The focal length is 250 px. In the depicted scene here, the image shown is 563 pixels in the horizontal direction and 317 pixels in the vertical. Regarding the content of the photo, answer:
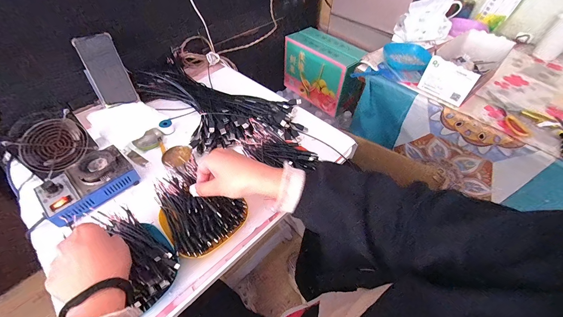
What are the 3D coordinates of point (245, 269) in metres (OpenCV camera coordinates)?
(-0.126, 0.391, 0.885)

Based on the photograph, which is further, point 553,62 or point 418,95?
point 553,62

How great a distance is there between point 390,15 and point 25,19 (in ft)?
3.195

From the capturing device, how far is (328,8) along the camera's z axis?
102.1 cm

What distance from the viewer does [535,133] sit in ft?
1.957

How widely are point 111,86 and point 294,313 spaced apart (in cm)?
70.4

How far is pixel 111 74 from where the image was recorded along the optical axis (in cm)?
61.9

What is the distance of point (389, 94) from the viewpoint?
0.739 metres

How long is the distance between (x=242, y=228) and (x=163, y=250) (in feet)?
0.427

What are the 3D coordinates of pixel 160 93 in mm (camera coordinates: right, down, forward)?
(-324, -174, 674)

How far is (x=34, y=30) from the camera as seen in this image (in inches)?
21.71

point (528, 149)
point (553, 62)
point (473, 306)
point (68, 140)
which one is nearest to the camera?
point (473, 306)

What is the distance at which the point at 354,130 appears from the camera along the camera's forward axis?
928 millimetres

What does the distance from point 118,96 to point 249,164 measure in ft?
1.642

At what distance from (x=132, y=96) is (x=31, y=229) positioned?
0.357 meters

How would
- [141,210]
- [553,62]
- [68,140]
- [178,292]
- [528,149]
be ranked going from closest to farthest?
[178,292] → [141,210] → [68,140] → [528,149] → [553,62]

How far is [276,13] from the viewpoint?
991mm

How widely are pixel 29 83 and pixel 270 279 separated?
2.767 feet

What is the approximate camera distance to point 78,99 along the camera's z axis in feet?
2.126

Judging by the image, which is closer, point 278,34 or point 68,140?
point 68,140

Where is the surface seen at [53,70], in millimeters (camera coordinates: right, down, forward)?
(-538, -207, 595)

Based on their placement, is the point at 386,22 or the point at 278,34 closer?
the point at 386,22

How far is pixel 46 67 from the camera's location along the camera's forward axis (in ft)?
1.914
